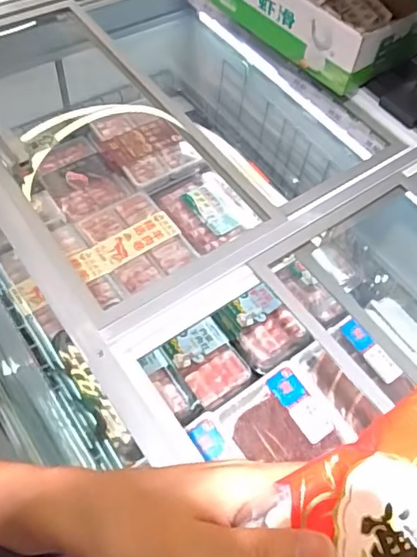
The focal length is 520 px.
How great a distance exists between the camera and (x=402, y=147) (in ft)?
3.009

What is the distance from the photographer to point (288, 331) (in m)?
0.988

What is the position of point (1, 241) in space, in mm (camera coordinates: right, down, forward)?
(-397, -72, 1011)

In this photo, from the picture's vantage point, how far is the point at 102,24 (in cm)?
109.4

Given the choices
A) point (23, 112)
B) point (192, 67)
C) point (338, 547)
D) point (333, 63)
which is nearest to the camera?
point (338, 547)

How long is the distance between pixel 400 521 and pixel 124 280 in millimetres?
854

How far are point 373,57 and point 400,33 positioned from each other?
76mm

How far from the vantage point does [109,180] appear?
46.48 inches

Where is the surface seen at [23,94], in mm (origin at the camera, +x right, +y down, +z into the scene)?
(-390, -389, 1095)

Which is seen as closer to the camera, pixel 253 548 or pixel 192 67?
pixel 253 548

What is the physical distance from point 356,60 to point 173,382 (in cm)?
63.9

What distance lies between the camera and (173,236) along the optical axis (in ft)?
3.550

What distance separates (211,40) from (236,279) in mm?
697

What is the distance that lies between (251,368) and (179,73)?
0.764m

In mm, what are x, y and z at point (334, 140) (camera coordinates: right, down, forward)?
(251, -276, 1024)

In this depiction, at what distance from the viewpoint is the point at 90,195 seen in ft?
3.801

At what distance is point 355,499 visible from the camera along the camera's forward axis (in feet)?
0.766

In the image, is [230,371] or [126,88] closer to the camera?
[230,371]

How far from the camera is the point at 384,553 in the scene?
0.724 feet

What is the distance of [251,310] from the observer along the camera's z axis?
99.5cm

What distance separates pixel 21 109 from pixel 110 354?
0.710m

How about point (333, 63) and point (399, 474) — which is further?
point (333, 63)

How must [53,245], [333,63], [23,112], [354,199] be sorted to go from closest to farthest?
[53,245] → [354,199] → [333,63] → [23,112]
